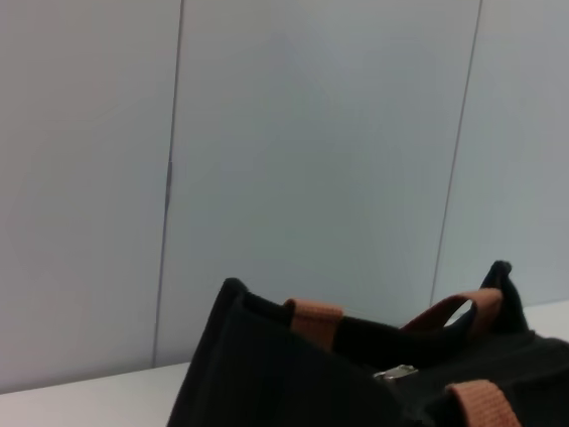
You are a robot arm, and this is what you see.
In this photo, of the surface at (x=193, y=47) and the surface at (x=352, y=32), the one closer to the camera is the surface at (x=193, y=47).
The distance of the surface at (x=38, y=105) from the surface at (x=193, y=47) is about 147mm.
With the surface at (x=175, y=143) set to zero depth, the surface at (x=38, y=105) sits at -76mm.
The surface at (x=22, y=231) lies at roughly 516mm from the camera.
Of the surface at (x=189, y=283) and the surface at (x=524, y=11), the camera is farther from the surface at (x=524, y=11).
